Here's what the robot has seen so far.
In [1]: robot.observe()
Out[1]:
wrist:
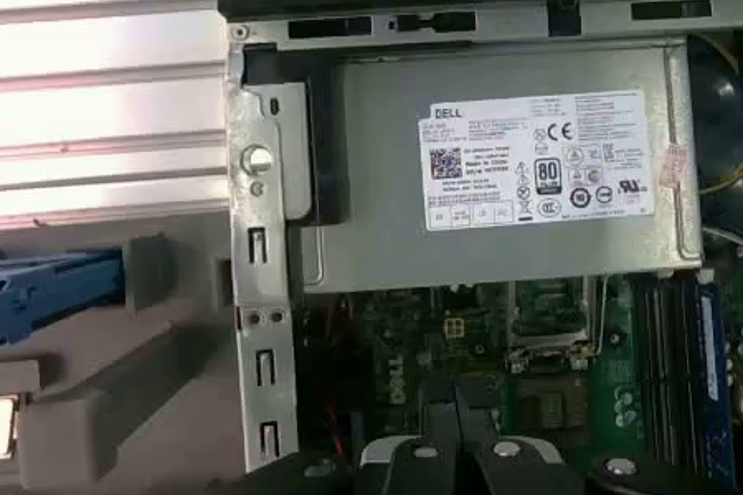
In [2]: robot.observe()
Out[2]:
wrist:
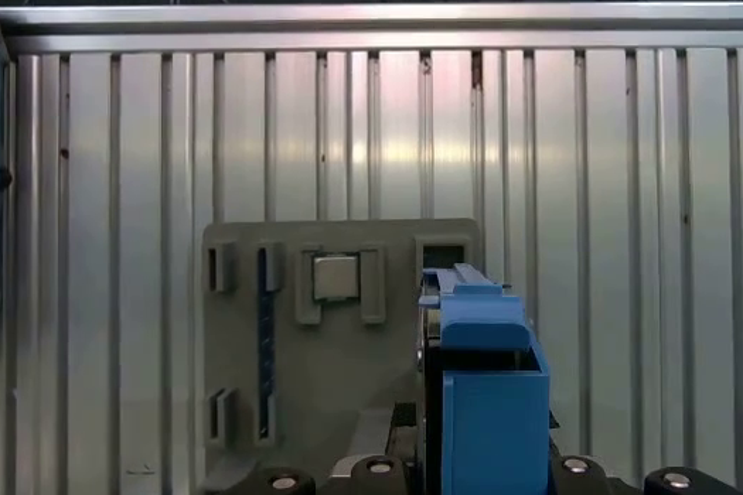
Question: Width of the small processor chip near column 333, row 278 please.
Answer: 33mm

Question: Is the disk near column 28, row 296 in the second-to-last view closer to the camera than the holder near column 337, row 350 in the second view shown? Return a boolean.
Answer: True

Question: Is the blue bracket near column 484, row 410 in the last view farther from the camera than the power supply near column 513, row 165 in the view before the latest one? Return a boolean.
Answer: False

